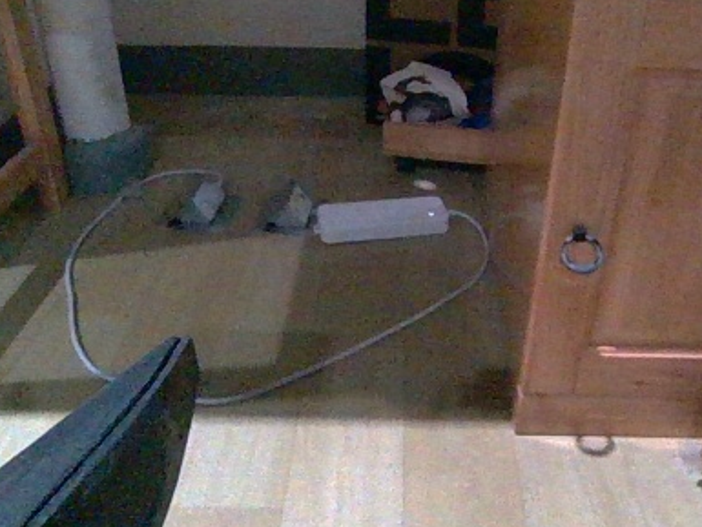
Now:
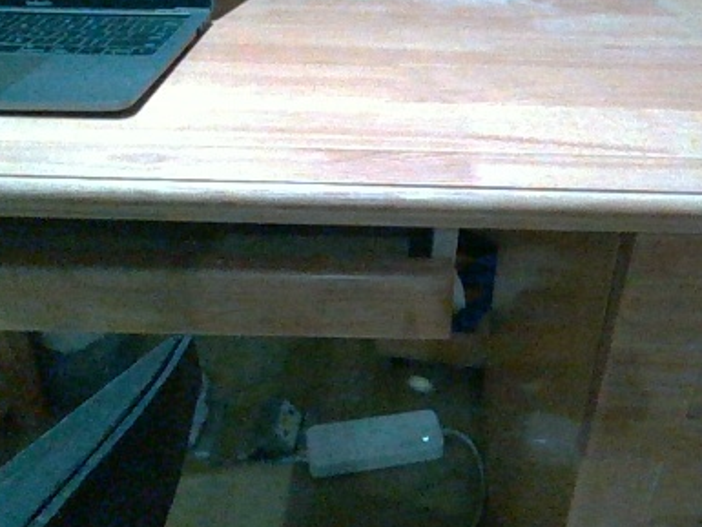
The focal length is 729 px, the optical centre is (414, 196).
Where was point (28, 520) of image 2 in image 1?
on the gripper
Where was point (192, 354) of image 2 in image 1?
on the gripper
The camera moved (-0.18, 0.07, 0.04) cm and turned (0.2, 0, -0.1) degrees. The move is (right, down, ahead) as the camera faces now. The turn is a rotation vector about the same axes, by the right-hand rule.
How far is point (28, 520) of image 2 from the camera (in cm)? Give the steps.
In image 1: it moves with the camera, so can't triangulate
Depth by eye ≈ 6.5 cm
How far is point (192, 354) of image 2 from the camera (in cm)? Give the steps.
In image 1: it moves with the camera, so can't triangulate
Depth by eye ≈ 10.6 cm
